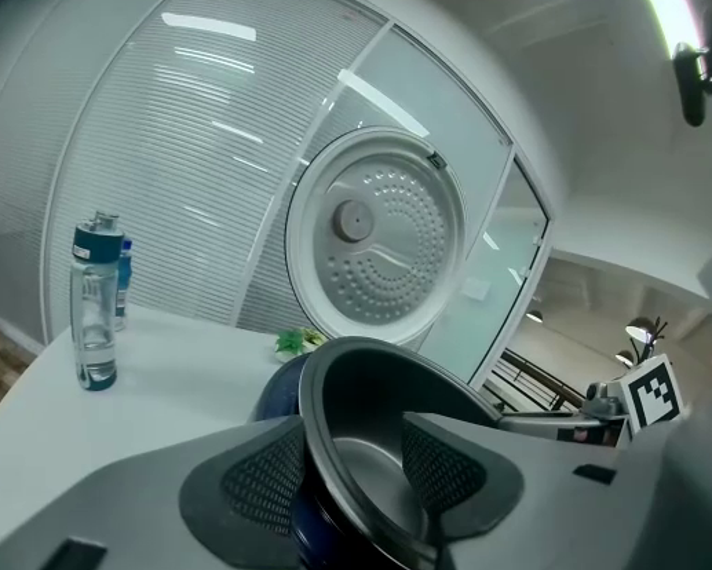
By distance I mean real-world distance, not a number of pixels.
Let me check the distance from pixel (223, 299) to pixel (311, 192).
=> 32.7 inches
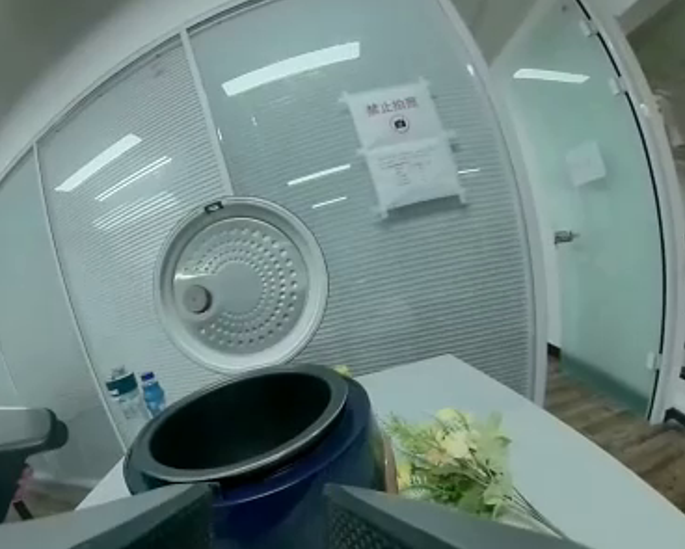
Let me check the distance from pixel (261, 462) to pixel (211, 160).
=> 47.4 inches
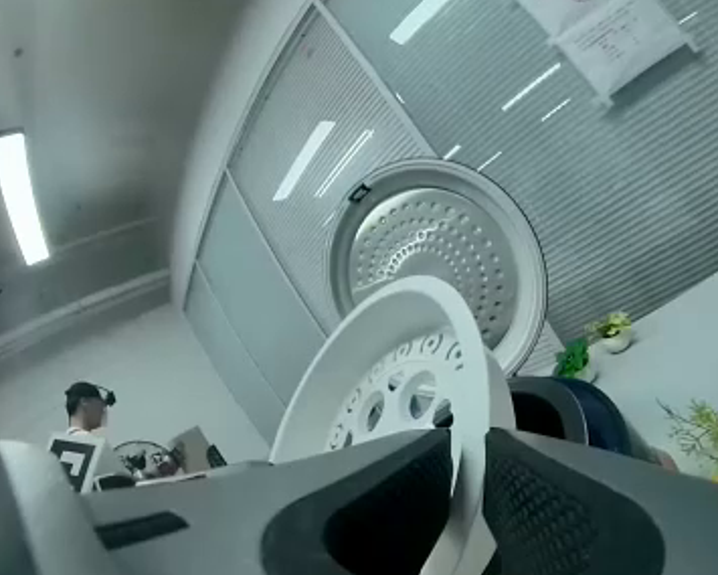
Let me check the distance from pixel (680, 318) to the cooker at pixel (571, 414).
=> 20.1 inches
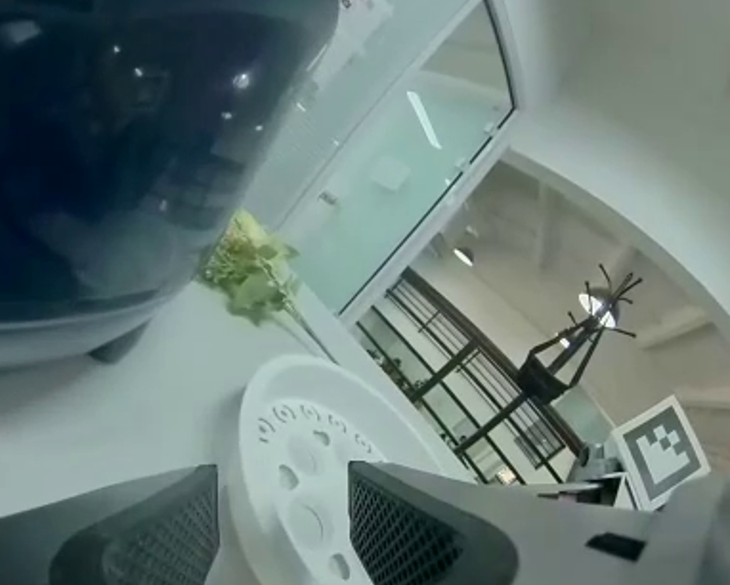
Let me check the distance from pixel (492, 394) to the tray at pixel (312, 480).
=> 75.4 inches
